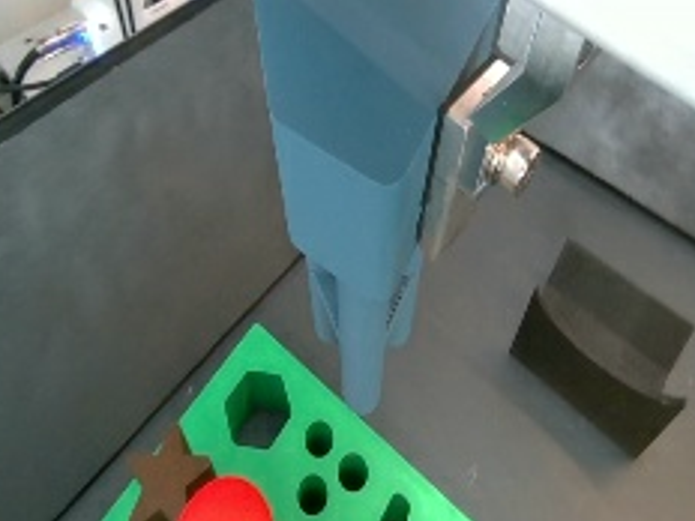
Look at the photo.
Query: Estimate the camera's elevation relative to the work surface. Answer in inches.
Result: 15.5in.
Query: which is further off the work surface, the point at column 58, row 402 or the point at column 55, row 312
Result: The point at column 55, row 312.
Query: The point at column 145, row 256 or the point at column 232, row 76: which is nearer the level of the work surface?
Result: The point at column 145, row 256.
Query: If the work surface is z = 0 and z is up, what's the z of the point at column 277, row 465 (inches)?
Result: 1.9in.
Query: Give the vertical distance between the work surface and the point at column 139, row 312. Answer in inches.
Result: 2.1in.
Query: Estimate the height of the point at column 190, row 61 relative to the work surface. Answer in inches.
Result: 5.6in.
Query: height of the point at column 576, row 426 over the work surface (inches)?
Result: 0.0in.
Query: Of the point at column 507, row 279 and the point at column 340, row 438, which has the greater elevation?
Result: The point at column 340, row 438.
